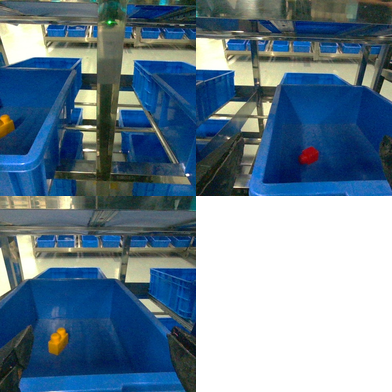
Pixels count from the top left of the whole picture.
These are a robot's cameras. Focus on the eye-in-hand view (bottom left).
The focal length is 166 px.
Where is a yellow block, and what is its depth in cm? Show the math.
Location: (58, 341)
Opposite edges: (49, 352), (65, 331)
Size in pixels = sqrt((65 - 49)^2 + (352 - 331)^2) = 26 px
Real size ≈ 7.6 cm
Depth = focal length * real size / size in pixels = 166 * 7.6 / 26 = 48.5 cm
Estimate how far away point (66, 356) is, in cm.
47.5
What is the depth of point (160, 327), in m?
0.304
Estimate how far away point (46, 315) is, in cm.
67.4
